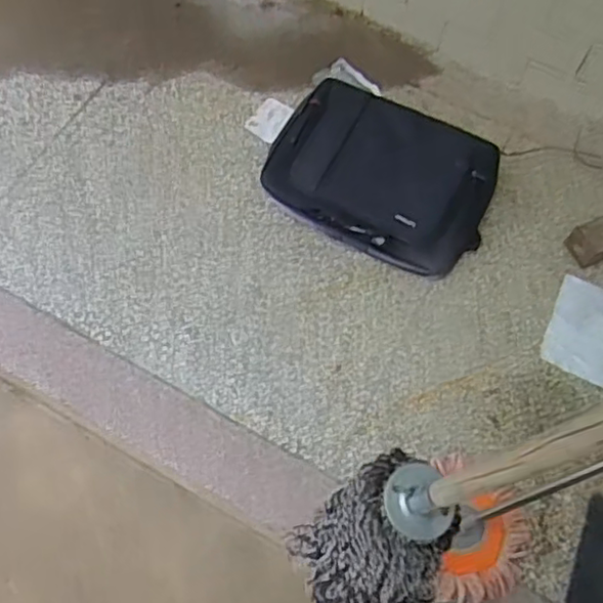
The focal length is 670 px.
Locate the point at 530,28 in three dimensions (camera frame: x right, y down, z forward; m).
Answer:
(0.463, -0.552, 1.372)

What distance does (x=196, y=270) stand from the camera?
50.56 inches

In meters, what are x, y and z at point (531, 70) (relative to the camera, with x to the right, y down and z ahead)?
(0.489, -0.491, 1.441)

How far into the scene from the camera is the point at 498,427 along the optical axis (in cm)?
117.9

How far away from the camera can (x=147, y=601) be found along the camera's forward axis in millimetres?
1179

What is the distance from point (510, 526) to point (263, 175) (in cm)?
79.1

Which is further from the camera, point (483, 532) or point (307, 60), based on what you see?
point (307, 60)

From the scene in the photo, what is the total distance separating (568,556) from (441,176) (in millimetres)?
700

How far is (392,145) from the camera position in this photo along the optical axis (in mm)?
1322

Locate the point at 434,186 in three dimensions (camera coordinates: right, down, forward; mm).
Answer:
(250, -216, 1271)

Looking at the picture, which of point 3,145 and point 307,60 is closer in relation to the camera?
point 3,145

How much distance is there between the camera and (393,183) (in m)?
1.289

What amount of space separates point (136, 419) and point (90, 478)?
17.7 centimetres

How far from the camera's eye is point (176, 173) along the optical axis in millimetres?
1378

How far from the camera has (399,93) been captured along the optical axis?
151.5cm

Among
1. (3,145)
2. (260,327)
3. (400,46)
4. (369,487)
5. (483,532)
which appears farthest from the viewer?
(400,46)

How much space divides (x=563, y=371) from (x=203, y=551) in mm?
733

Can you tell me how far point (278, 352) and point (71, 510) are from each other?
1.566 feet

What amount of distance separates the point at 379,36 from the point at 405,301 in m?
0.676

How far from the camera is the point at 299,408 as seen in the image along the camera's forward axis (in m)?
1.180

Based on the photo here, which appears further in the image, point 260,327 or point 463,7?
point 463,7

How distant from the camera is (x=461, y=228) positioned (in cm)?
129.7

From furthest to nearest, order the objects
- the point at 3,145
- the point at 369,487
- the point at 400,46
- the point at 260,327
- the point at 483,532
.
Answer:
the point at 400,46 → the point at 3,145 → the point at 260,327 → the point at 483,532 → the point at 369,487
